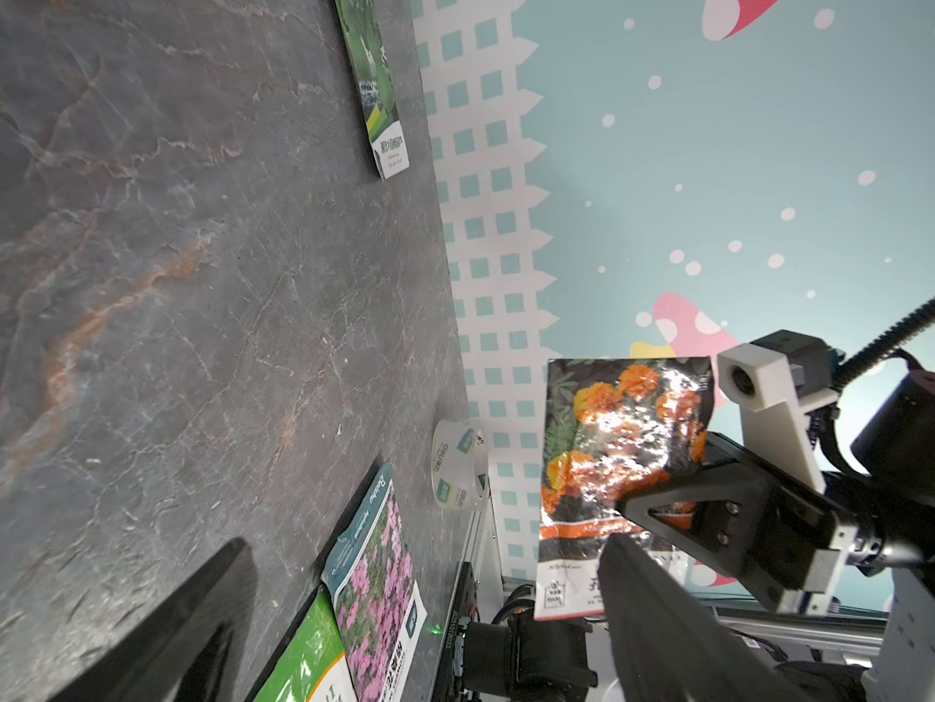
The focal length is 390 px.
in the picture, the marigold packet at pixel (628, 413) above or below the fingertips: above
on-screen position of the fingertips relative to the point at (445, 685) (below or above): above
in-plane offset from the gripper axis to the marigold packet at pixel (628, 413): 0.13 meters to the right; 0.06 meters down
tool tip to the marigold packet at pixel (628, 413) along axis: 0.13 meters
